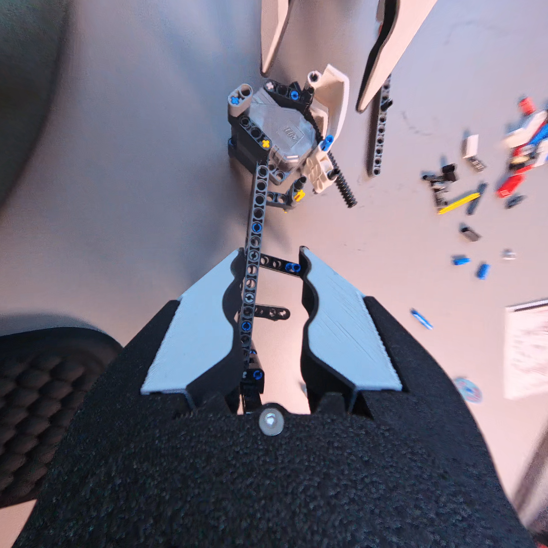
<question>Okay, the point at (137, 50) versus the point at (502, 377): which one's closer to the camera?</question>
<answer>The point at (137, 50)</answer>
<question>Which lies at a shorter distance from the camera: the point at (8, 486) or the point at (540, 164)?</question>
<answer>The point at (8, 486)</answer>
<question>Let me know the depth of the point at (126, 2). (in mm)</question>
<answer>Approx. 153 millimeters</answer>
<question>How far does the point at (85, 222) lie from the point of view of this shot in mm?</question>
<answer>Approx. 169 millimeters</answer>
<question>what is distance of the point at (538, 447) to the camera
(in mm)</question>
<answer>Approx. 275 millimeters</answer>
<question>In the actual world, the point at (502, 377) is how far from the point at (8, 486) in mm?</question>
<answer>Approx. 452 millimeters</answer>
